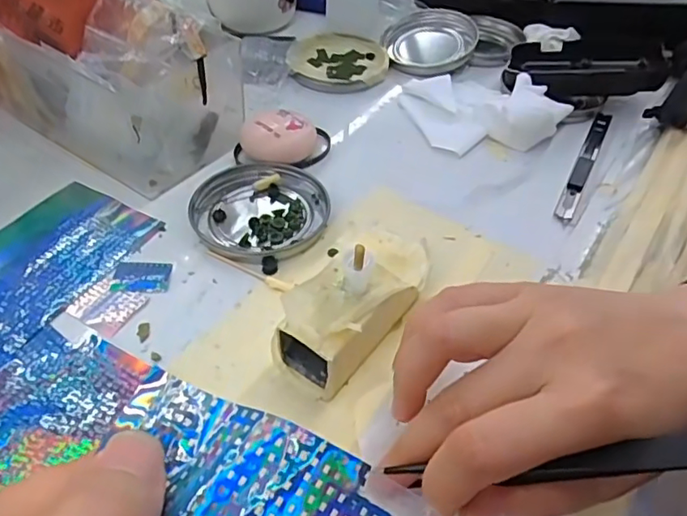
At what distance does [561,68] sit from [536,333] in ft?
1.055

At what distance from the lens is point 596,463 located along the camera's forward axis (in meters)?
0.185

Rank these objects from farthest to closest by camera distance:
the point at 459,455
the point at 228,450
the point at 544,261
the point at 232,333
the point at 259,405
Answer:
the point at 544,261, the point at 232,333, the point at 259,405, the point at 459,455, the point at 228,450

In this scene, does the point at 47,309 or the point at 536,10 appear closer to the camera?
the point at 47,309

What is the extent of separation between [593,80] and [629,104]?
3.2 centimetres

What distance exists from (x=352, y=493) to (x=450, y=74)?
0.391 metres

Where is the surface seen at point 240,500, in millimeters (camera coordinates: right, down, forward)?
(-22, 51, 120)

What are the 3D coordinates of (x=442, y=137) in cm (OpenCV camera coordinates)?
(6.8, -8.2, 39.1)

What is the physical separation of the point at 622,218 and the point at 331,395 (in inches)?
8.25

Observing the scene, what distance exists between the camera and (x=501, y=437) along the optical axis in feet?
0.586

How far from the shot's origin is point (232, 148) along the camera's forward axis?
0.382 meters

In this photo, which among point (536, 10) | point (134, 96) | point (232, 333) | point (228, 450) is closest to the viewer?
point (228, 450)

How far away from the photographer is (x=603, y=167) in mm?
383

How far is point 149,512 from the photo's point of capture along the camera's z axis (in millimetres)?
112

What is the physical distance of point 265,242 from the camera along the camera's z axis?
0.323m

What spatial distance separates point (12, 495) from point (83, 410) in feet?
0.397

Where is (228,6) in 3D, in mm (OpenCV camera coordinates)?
(-101, -219, 498)

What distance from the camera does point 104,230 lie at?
0.324 m

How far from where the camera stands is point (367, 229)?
288mm

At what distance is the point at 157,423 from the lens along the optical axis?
0.436 feet

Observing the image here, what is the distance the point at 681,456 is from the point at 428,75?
349mm

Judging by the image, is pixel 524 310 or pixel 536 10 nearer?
pixel 524 310

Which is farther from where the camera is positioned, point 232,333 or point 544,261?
point 544,261
